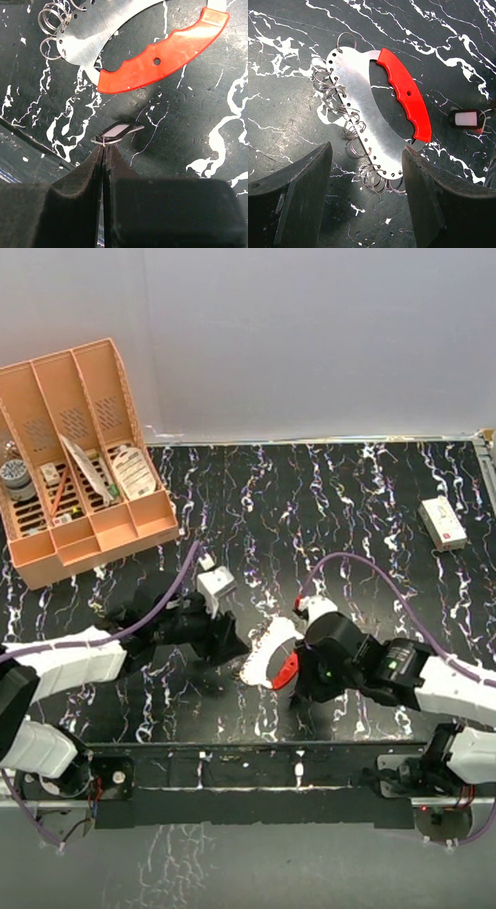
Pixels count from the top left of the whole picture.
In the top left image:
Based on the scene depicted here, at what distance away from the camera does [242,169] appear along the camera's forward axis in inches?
7.10

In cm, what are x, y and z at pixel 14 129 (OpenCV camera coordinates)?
(-13.3, 0.7, 24.0)

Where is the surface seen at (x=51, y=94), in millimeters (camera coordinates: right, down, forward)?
(-75, -30, 209)

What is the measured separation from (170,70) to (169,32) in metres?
0.030

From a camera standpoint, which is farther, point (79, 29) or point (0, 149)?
point (0, 149)

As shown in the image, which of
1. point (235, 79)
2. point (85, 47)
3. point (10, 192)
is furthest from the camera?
point (85, 47)

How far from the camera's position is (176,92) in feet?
0.581

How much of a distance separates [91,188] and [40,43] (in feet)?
0.563

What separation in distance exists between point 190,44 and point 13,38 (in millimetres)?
172

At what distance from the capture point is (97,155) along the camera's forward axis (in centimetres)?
11.7

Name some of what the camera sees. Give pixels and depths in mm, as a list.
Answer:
- key (118, 131): 167 mm
- red grip (156, 64): 172 mm

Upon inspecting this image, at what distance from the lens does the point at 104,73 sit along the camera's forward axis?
184 mm

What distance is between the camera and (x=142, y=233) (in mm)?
31

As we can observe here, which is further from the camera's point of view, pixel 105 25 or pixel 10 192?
pixel 105 25

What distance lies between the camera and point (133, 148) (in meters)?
0.202

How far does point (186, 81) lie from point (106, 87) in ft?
0.231

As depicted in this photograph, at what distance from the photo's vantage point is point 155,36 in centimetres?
16.9

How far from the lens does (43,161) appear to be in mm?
241
